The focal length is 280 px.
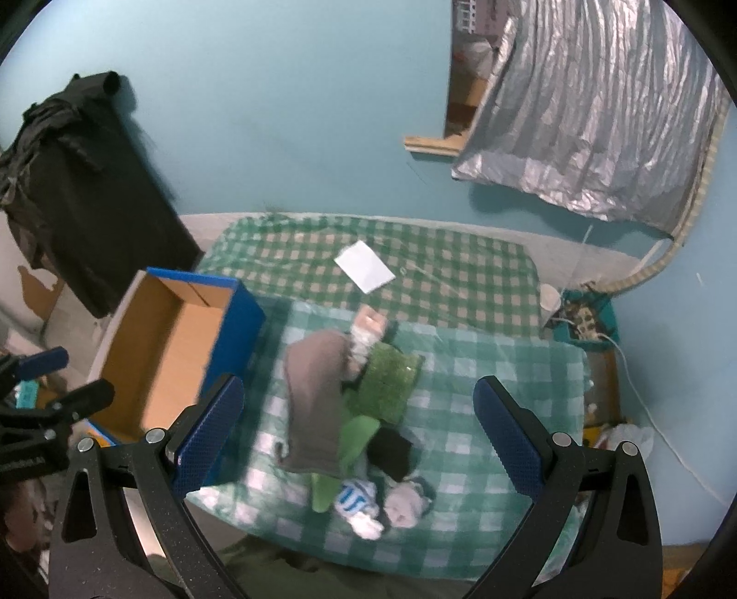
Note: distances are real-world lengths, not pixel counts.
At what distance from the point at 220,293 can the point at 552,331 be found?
4.229 ft

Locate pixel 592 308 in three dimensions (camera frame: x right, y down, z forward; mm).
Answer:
(1147, 51, 1034)

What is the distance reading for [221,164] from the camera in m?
0.843

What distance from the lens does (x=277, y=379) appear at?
419 millimetres

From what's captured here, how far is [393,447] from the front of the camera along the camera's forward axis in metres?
0.318

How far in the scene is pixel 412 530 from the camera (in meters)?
0.286

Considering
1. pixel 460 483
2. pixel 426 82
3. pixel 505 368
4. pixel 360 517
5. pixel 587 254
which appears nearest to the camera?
pixel 360 517

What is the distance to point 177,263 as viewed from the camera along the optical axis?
1.162 m

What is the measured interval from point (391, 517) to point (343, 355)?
9.22 inches

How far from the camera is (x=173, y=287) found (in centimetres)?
46.0

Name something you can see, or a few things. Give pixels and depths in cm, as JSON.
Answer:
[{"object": "black sock", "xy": [392, 454], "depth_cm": 31.3}, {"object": "grey cloth", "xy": [316, 401], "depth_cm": 33.8}, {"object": "blue-and-white striped sock", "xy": [355, 500], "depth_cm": 28.1}, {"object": "grey rolled sock", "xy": [406, 507], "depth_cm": 27.3}]

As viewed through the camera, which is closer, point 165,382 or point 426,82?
point 165,382

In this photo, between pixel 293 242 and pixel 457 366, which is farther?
pixel 293 242

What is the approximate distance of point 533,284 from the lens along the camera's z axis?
81.3cm

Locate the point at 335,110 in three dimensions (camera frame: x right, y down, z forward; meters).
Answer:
(-0.058, -0.502, 0.643)

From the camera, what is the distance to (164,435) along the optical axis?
0.065 m

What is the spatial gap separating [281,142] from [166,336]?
637 millimetres

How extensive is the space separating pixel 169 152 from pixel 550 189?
128.3cm
